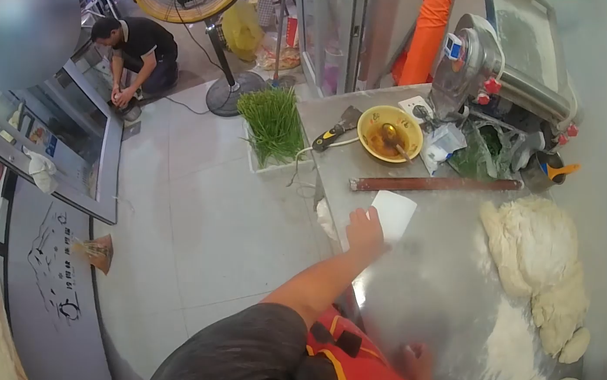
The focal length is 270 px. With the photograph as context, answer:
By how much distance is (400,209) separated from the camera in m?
0.622

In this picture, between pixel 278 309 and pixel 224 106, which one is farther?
pixel 224 106

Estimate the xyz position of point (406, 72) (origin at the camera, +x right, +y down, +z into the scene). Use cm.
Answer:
(42.5, -49.6, 97.6)

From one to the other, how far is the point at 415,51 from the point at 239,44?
147.8cm

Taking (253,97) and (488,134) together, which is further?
(253,97)

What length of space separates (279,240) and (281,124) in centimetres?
67.0

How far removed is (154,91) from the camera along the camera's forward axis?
5.821ft

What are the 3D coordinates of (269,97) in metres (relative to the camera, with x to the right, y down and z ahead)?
(-0.190, -0.523, 1.435)

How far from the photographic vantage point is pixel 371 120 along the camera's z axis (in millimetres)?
701

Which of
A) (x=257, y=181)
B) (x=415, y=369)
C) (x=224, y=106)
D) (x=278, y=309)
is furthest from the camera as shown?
(x=224, y=106)

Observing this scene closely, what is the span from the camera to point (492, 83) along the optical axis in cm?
39.9

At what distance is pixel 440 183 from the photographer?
627 mm

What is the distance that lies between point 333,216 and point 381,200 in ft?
0.403

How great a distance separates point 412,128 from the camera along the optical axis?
2.194ft

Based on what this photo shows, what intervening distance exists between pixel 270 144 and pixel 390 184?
104.3 centimetres

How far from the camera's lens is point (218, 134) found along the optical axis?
1705 mm

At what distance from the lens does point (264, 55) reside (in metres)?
1.863

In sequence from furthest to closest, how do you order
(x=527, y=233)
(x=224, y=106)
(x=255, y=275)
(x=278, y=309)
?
(x=224, y=106) → (x=255, y=275) → (x=527, y=233) → (x=278, y=309)

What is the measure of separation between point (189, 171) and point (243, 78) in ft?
2.618

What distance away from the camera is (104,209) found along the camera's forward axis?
1338 millimetres

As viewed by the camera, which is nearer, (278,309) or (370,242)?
(278,309)

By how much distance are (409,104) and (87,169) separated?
6.381ft

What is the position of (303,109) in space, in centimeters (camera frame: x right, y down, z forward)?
(0.0, -23.9, 77.6)
